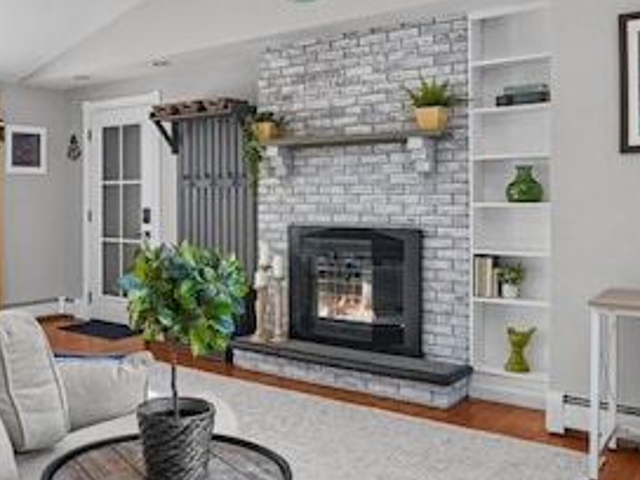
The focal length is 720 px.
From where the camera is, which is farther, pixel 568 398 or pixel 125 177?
pixel 125 177

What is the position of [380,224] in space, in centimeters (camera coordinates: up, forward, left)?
(11, 491, -36)

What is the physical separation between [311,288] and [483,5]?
2.15 metres

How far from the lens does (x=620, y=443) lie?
12.9 feet

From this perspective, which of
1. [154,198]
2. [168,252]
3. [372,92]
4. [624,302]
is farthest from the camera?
[154,198]

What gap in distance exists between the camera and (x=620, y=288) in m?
3.86

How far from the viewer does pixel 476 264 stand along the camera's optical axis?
4.55 metres

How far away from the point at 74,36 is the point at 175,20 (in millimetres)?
1093

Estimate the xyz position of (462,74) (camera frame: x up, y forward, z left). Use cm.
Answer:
(102, 459, -83)

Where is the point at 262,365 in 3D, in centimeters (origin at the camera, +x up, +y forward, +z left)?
(-86, 504, 43)

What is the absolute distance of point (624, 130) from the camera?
12.6 ft

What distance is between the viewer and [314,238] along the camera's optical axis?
202 inches

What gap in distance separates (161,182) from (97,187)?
0.95 meters

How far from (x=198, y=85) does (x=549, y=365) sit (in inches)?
134

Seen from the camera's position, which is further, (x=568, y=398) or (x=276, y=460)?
(x=568, y=398)

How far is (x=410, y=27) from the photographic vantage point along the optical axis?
474 centimetres

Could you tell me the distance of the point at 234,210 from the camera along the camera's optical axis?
5.67 meters

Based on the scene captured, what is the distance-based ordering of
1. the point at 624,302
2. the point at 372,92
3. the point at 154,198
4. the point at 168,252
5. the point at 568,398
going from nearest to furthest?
the point at 168,252, the point at 624,302, the point at 568,398, the point at 372,92, the point at 154,198

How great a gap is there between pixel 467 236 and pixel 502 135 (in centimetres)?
64

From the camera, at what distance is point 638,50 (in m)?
3.78

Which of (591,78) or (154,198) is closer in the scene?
(591,78)

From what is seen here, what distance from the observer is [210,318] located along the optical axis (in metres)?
1.65

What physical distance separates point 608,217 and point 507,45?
4.09 ft
